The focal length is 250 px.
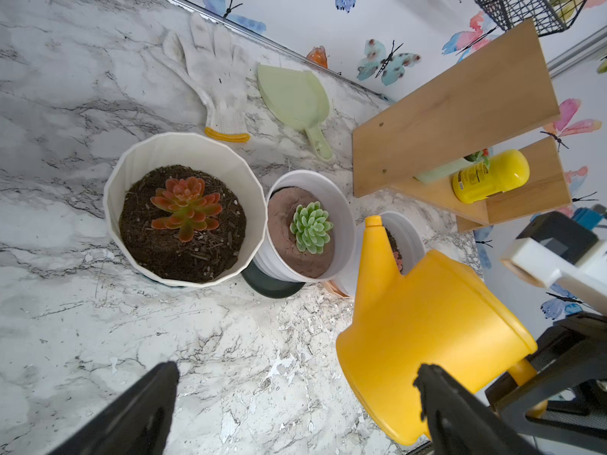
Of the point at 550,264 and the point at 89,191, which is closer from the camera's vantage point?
the point at 550,264

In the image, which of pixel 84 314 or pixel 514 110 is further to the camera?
pixel 514 110

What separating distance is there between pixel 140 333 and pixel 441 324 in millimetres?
307

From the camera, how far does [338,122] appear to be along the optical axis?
1.841 feet

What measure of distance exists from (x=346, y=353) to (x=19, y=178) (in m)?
0.37

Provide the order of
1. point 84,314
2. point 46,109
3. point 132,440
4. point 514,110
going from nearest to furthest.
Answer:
point 132,440 → point 84,314 → point 46,109 → point 514,110

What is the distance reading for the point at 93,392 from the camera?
0.831 feet

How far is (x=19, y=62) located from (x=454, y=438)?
1.611ft

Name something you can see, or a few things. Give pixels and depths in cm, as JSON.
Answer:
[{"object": "glove", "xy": [215, 75], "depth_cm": 41.2}, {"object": "scoop", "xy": [294, 94], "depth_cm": 50.0}]

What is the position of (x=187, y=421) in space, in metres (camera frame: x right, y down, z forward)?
(-0.135, 0.211, 0.288)

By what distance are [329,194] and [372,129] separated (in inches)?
9.74

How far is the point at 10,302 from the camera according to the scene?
0.783 ft

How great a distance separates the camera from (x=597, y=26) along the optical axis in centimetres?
58.5

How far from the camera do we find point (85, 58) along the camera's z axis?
0.33 meters

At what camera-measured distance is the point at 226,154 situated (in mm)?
267

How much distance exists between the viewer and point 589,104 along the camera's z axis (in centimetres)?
62.2

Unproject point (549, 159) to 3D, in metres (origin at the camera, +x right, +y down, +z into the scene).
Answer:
(0.530, -0.137, 0.564)

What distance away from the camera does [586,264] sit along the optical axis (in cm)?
17.4
